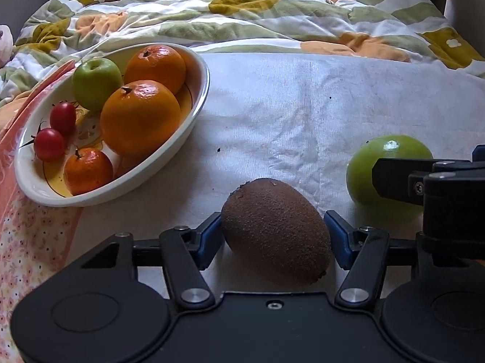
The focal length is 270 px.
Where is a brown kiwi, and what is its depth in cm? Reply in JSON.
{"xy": [271, 226], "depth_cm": 11.9}
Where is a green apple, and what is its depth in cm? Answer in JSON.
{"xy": [96, 79], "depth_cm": 19.8}
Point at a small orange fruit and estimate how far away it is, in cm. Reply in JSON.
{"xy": [159, 63], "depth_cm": 20.4}
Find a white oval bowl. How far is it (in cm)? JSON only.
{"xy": [197, 81], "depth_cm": 21.5}
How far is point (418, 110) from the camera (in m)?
0.232
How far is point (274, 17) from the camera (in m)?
0.711
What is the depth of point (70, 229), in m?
0.156
